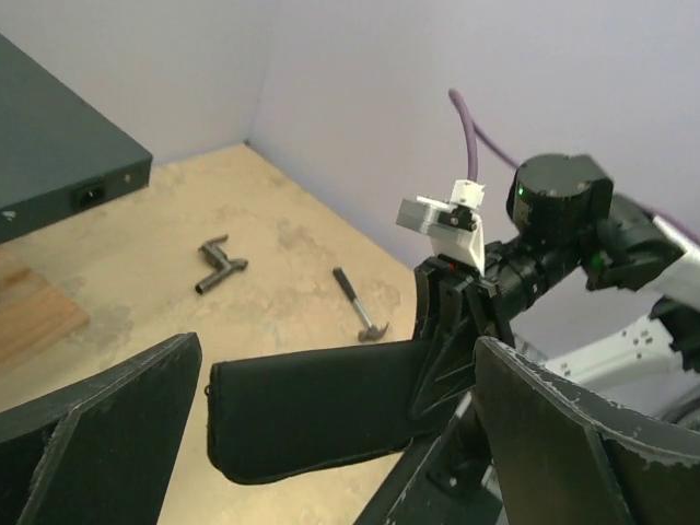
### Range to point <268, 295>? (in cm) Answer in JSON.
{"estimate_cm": 80.1}

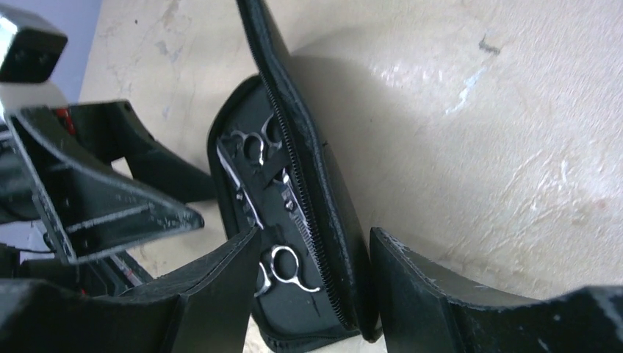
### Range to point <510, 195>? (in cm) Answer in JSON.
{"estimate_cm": 15.7}

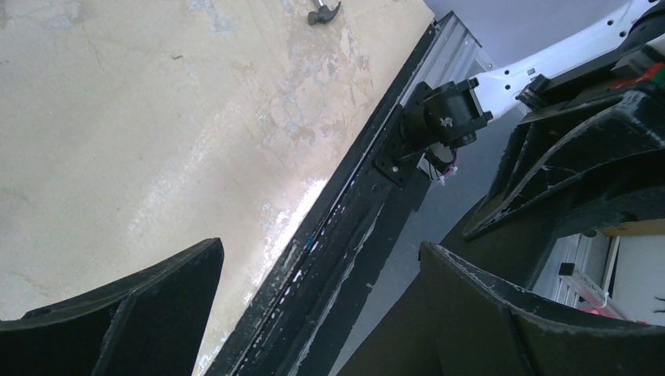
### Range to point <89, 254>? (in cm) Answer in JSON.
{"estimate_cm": 34.8}

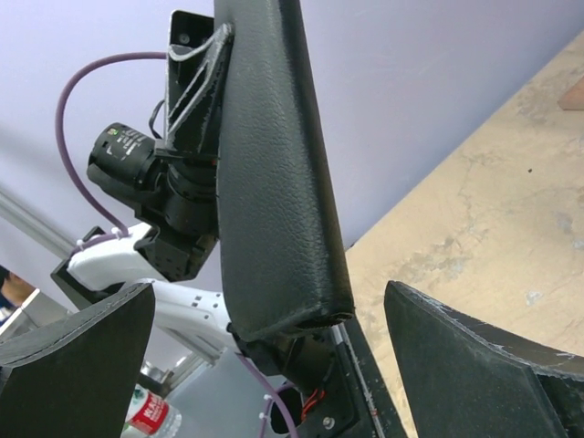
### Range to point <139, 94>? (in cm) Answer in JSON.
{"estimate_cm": 65.0}

